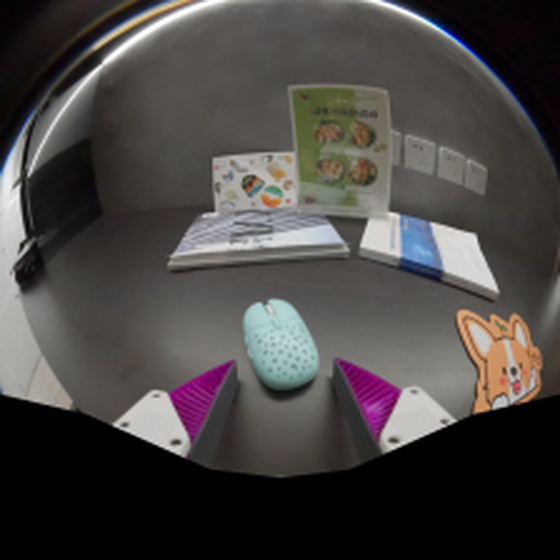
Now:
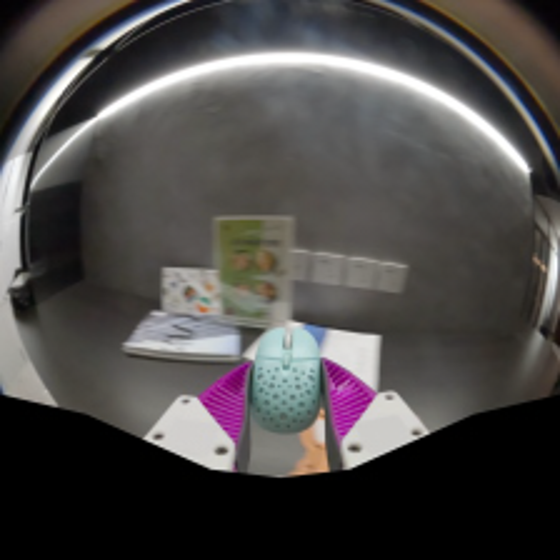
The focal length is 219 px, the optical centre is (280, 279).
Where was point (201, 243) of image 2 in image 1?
[263, 125]
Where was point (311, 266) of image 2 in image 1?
[404, 150]
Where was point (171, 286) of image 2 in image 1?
[226, 179]
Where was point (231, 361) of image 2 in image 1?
[338, 254]
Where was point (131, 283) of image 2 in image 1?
[166, 195]
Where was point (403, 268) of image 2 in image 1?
[484, 171]
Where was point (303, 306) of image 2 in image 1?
[399, 196]
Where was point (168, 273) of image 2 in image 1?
[222, 164]
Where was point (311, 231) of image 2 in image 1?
[399, 113]
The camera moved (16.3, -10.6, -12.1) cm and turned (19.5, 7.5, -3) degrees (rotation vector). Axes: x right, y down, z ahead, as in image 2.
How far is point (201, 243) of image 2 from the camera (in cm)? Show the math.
In image 1: (263, 125)
Lens distortion: too large to triangulate
Estimated depth ~ 67.0 cm
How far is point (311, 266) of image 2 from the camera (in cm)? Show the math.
In image 1: (404, 150)
Lens distortion: too large to triangulate
Estimated depth ~ 63.6 cm
